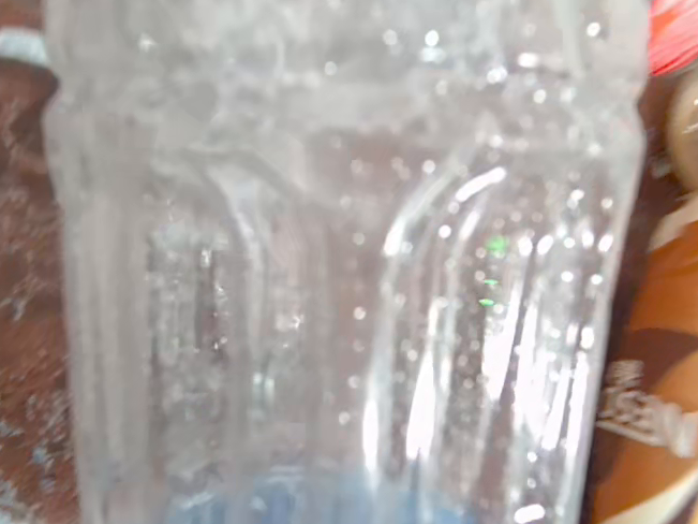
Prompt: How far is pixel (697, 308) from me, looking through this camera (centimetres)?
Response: Roughly 21.0 centimetres from the viewpoint.

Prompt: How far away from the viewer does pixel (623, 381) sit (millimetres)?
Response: I'd estimate 222 millimetres.

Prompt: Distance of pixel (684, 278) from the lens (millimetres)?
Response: It's about 216 millimetres away.

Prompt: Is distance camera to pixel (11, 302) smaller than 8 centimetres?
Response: no

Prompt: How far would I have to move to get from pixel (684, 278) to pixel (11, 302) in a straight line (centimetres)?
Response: Approximately 18.3 centimetres.

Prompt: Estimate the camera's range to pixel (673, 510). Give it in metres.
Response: I'd say 0.203 metres.

